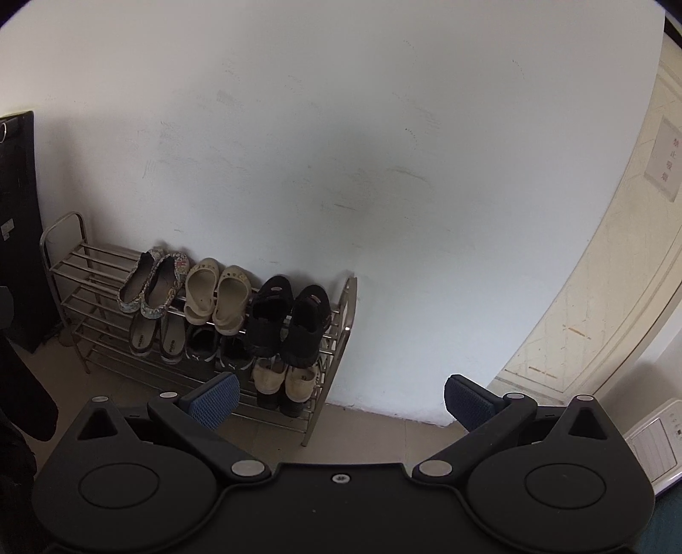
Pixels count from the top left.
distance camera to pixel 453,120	630 millimeters
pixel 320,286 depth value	937 millimeters
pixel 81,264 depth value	916 millimeters
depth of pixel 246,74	597 millimeters
